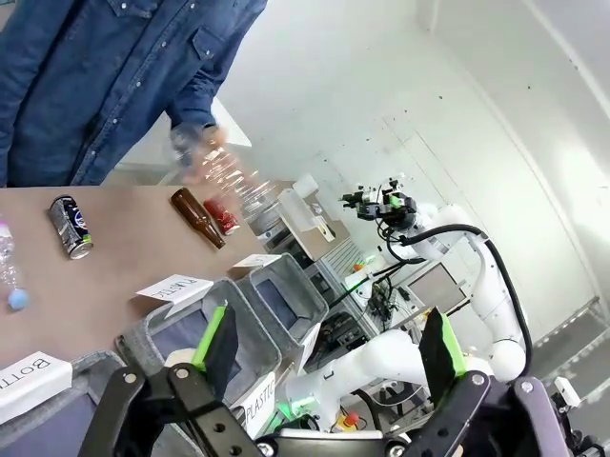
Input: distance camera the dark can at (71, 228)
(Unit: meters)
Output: 0.515 m
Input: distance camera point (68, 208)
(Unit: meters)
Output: 0.527 m
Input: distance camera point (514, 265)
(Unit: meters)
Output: 2.961 m
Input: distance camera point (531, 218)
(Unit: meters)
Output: 2.835 m
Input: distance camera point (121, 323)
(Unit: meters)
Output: 0.544 m
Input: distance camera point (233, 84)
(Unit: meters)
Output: 2.381 m
